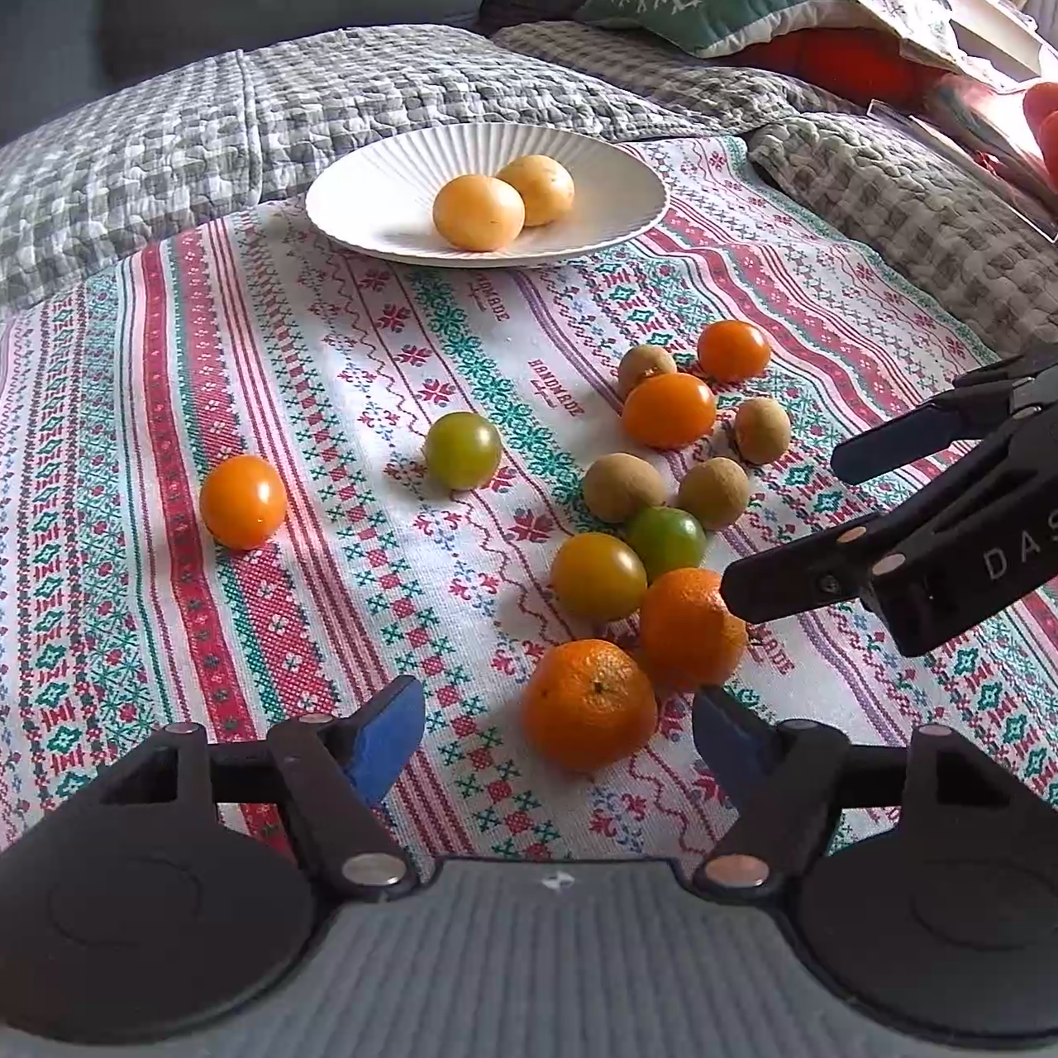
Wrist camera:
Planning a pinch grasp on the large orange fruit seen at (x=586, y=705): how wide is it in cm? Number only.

3.6

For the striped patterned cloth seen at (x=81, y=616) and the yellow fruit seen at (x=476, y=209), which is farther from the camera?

yellow fruit

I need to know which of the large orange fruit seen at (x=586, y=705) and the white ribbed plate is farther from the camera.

white ribbed plate

